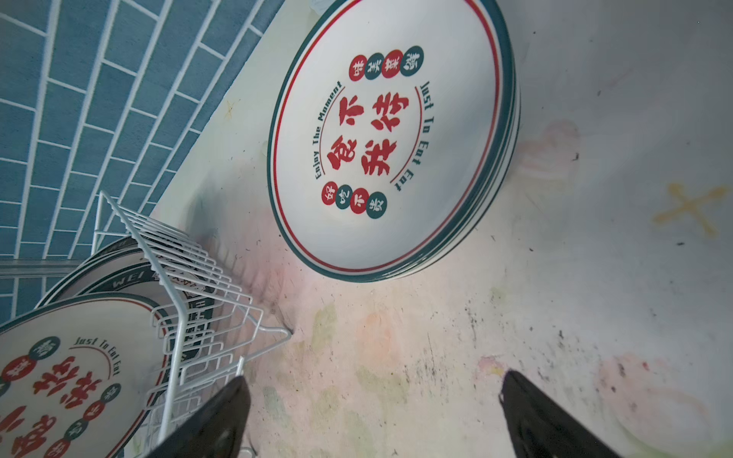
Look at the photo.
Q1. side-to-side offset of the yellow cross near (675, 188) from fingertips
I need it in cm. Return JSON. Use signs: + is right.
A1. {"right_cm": 14.9}

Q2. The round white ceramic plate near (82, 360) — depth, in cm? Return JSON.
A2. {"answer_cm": 25.6}

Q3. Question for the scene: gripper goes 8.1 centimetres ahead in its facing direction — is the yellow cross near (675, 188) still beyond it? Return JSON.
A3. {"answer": false}

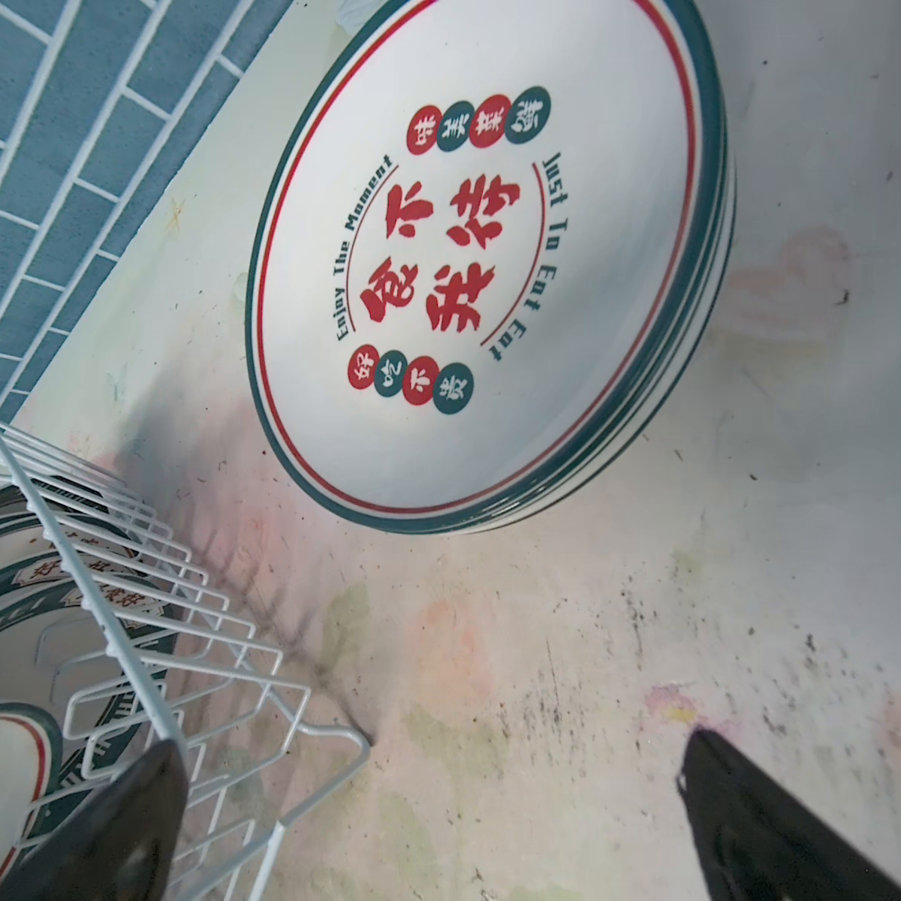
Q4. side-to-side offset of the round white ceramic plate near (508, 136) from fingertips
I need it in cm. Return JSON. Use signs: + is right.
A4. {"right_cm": 3.2}

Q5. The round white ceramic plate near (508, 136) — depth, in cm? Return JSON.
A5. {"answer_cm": 18.2}

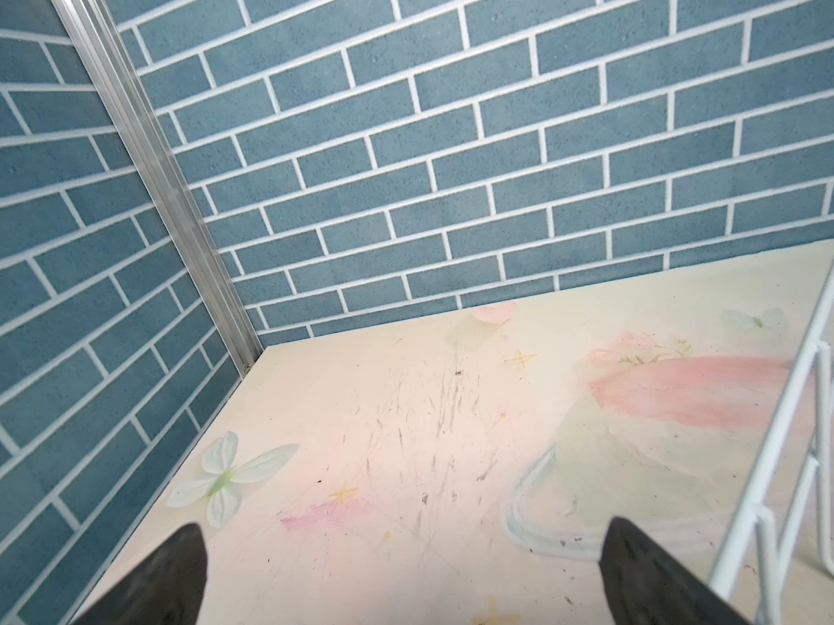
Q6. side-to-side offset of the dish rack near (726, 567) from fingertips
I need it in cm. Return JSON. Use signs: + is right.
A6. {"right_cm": 8.4}

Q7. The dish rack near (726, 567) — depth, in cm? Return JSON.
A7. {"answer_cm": 10.2}

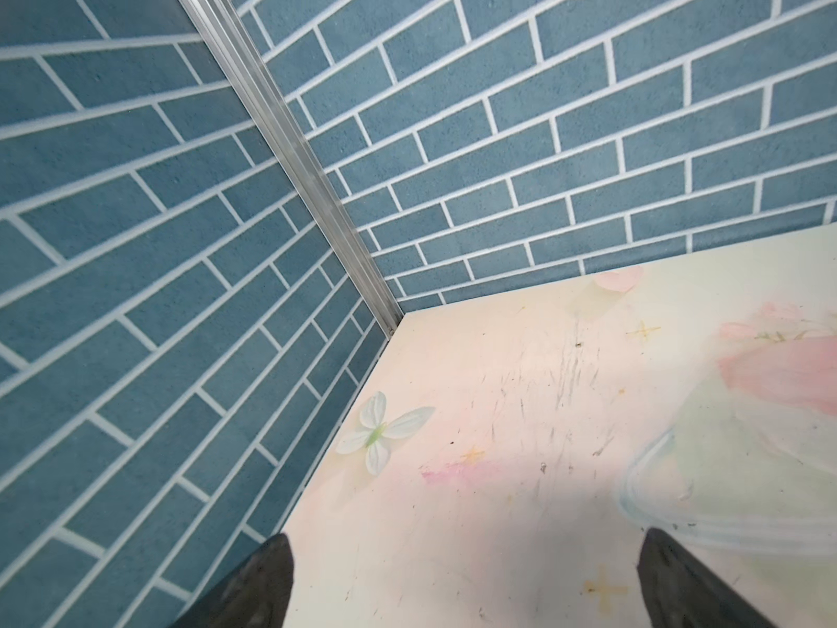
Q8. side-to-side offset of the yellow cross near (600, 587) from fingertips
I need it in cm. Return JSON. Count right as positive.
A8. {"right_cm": 8.3}

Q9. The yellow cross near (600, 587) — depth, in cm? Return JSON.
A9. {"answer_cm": 20.8}

